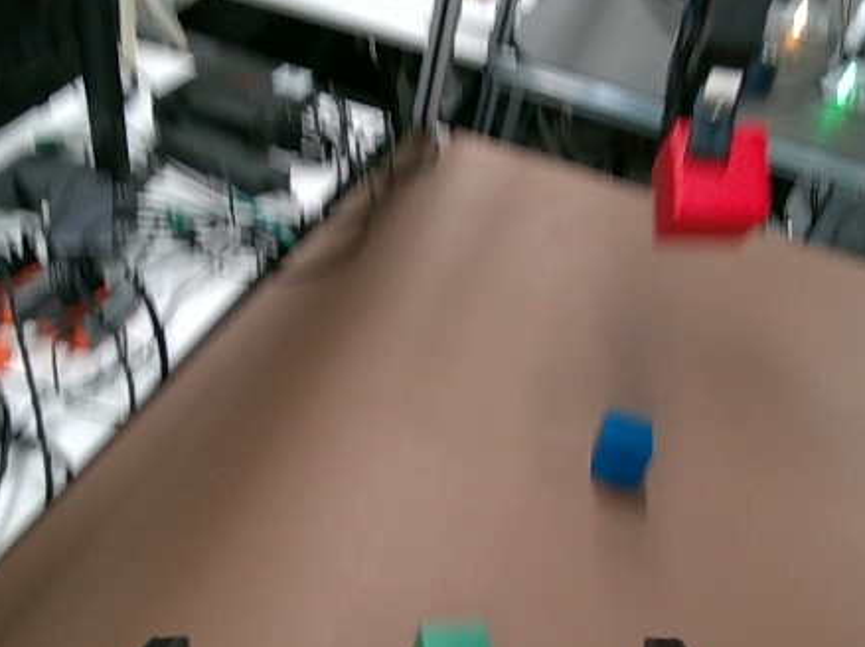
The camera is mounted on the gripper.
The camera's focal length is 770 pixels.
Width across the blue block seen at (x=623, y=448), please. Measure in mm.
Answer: 54 mm
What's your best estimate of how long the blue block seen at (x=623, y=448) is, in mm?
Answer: 76 mm
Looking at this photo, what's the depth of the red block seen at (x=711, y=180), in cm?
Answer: 34.5 cm
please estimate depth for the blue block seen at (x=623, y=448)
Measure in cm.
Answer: 74.3 cm
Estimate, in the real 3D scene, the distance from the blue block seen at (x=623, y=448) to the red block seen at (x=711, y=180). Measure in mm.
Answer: 433 mm
